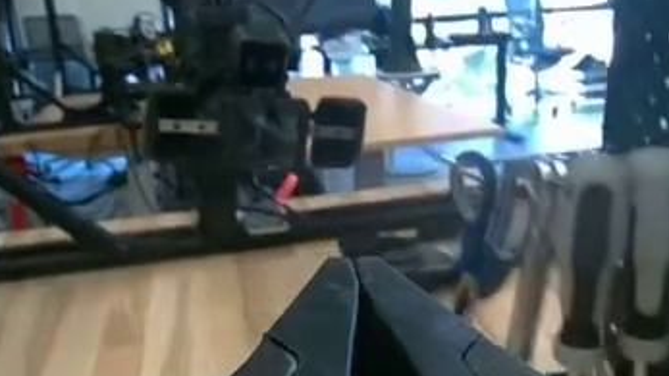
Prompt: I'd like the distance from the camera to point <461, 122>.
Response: 215cm

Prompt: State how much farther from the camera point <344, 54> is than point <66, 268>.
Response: 348cm

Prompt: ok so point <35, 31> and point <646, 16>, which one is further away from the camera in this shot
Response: Point <35, 31>

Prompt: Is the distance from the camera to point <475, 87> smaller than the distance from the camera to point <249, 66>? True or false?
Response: False

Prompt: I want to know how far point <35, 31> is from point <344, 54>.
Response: 195cm

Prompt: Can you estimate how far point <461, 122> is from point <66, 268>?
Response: 163cm

